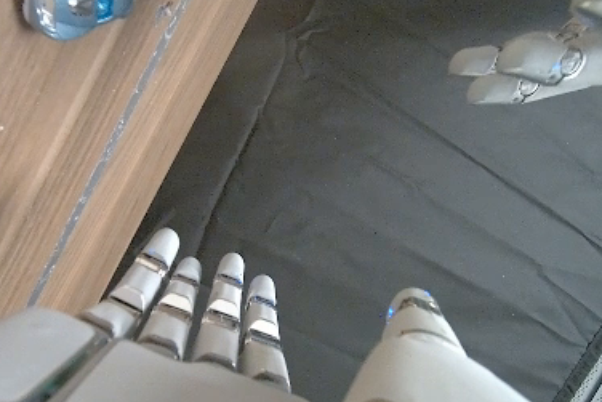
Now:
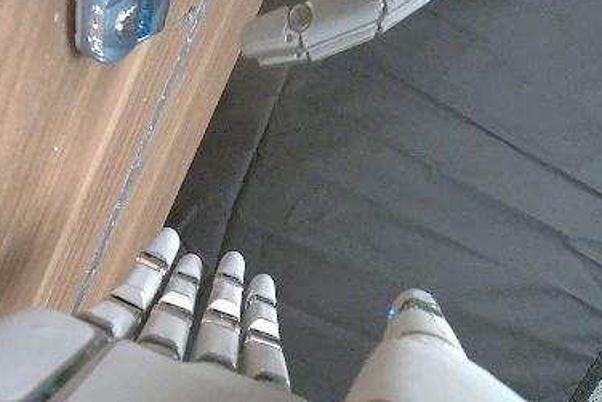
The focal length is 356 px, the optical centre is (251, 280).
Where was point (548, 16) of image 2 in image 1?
hidden
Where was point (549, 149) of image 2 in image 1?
[526, 179]
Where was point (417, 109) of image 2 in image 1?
[400, 129]
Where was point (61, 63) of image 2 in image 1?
[7, 34]
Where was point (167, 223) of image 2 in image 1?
[143, 223]
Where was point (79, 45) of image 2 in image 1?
[27, 17]
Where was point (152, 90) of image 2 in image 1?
[124, 81]
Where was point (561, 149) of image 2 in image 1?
[537, 180]
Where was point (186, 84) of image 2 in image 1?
[165, 81]
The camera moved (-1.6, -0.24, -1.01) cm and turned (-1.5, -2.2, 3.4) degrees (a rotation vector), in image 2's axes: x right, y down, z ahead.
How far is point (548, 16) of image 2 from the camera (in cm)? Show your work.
Match in image 1: hidden, so can't triangulate
Depth by eye ~ 57.3 cm
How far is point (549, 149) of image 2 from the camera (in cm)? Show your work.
Match in image 1: (526, 179)
Lens distortion: small, but non-square pixels can throw off triangulation
Depth by eye ~ 60.4 cm
